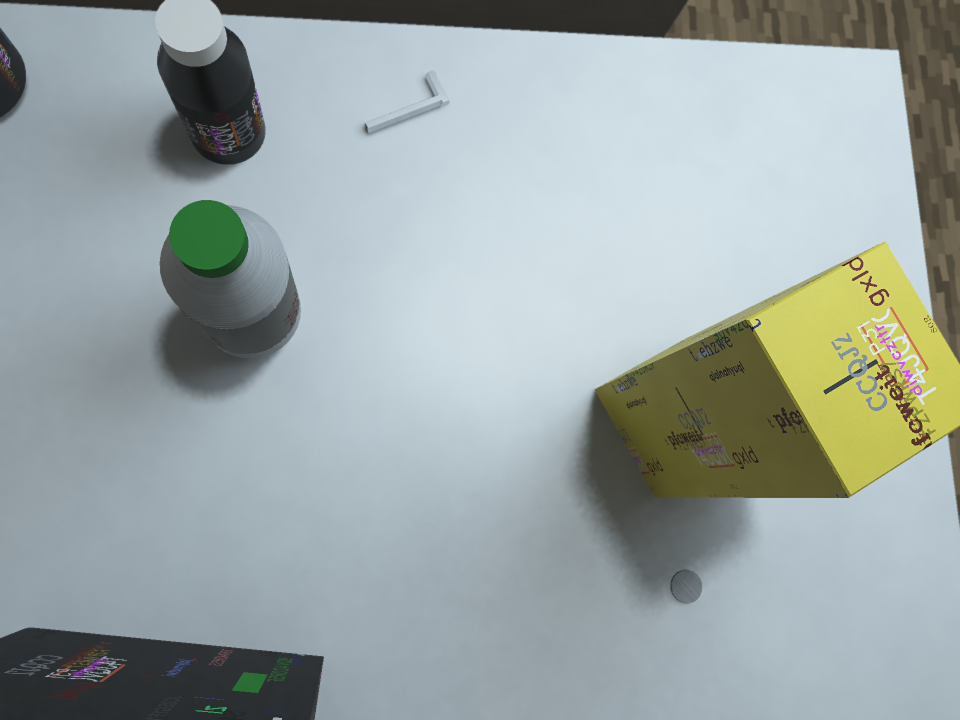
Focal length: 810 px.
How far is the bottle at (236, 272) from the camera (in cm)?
37.2
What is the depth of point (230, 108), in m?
0.419
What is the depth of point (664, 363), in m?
0.380
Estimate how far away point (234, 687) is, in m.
0.351
